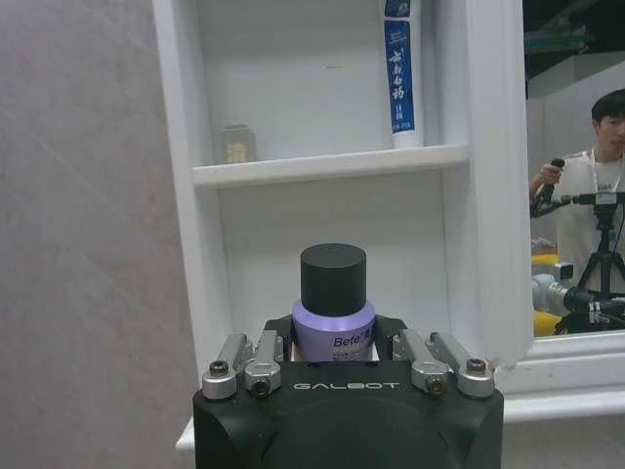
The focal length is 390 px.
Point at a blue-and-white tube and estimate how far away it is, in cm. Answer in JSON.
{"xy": [406, 59], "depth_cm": 35.1}
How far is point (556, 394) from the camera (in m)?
0.339
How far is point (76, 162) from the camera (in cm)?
41.3
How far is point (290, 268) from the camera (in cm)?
41.6
